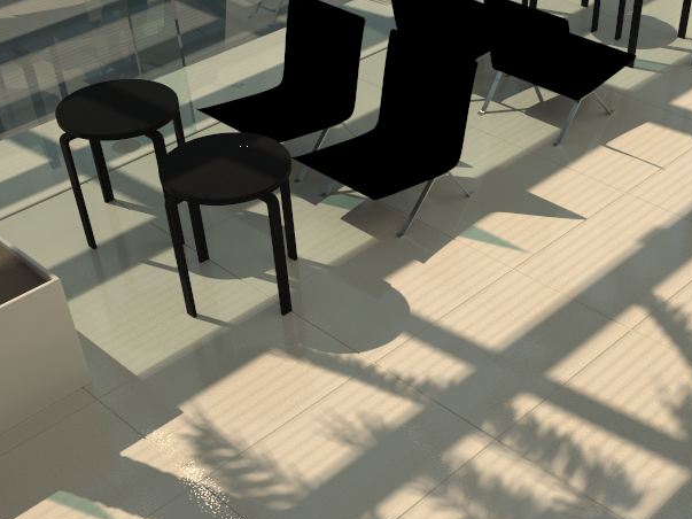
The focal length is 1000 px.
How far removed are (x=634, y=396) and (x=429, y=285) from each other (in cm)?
138

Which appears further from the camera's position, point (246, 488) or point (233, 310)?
point (233, 310)

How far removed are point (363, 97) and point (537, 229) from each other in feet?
6.91

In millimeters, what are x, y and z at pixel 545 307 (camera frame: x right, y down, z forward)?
(1101, 261, 5474)

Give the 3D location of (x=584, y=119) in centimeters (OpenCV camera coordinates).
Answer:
(170, -98, 721)

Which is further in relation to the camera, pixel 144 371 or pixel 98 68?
pixel 98 68

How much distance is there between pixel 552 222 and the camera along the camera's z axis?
20.2 ft

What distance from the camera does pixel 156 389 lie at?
509 centimetres

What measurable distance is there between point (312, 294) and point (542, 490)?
1.88 m

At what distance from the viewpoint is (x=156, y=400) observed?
5.03m

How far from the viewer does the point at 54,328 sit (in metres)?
4.88

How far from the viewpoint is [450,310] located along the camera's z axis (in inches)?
216

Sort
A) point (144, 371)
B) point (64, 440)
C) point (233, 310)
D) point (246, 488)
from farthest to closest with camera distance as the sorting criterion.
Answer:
point (233, 310), point (144, 371), point (64, 440), point (246, 488)

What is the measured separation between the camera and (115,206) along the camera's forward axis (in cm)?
655

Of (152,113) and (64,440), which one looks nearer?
(64,440)

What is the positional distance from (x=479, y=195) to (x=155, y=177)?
2.13 m

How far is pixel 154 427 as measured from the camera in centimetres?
487

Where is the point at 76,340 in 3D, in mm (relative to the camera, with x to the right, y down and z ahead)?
(-1314, 404, 4994)

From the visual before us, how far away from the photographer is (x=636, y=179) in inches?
257

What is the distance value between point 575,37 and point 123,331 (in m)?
4.04

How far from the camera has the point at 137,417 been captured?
4930mm

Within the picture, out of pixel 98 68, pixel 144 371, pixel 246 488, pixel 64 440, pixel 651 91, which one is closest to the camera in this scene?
pixel 246 488

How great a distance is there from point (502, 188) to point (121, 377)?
2.74 metres
